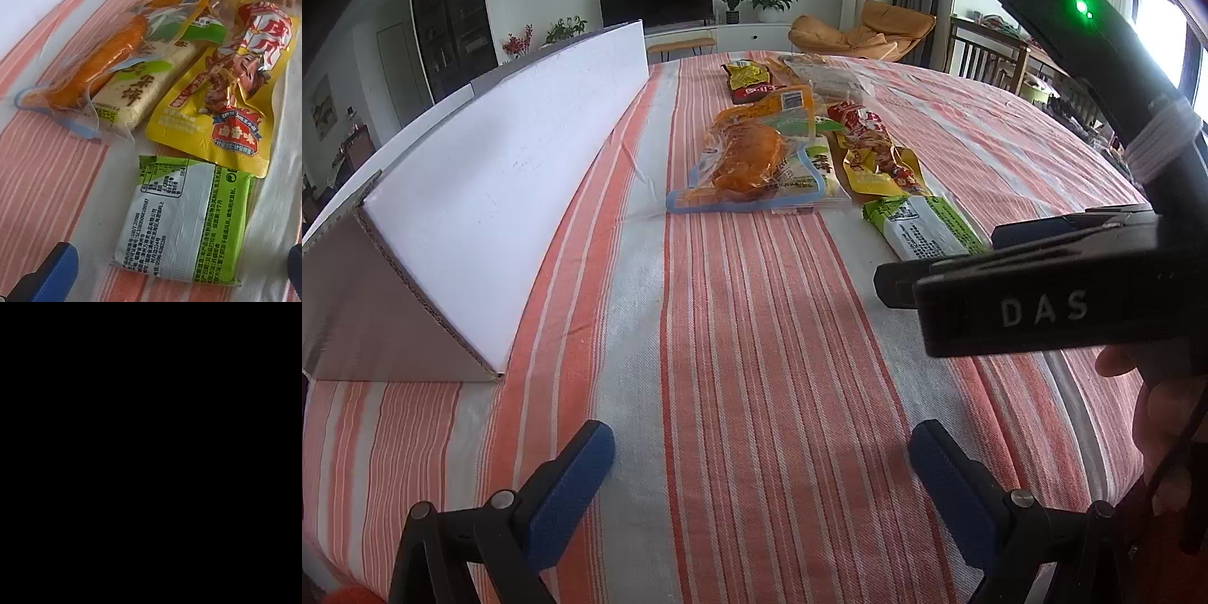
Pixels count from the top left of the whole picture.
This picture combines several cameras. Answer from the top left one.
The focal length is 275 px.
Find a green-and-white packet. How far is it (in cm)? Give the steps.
Pixel: (185, 221)
Endpoints: (173, 280), (193, 160)
Apparent size = √((193 − 173)² + (280 − 160)²) = 122 px
Physical size ≈ 5.3 cm
Depth = focal length × physical size / apparent size = 275 × 5.3 / 122 = 11.9 cm
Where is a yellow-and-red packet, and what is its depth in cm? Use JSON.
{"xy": [229, 75], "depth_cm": 13.5}
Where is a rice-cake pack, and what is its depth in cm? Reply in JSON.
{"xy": [139, 84], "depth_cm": 14.7}
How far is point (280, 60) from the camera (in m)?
0.157
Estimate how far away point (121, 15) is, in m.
0.210
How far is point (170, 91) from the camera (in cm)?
14.7
